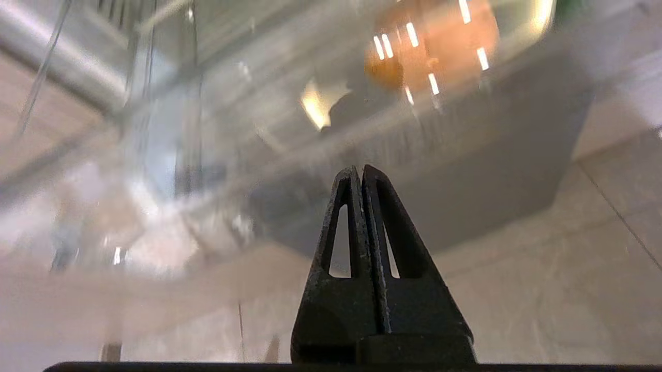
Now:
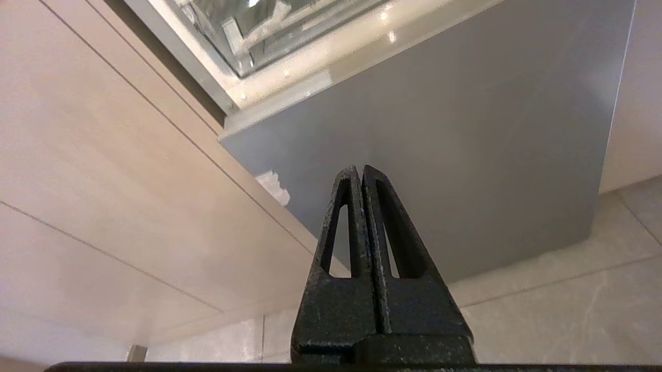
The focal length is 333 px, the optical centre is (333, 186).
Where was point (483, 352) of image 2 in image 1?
hidden
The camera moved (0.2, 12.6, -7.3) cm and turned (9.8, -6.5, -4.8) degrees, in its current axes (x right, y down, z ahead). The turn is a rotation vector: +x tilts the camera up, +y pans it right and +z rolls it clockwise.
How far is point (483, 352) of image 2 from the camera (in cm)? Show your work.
In image 1: hidden, so can't triangulate
Estimated depth ~ 90.9 cm
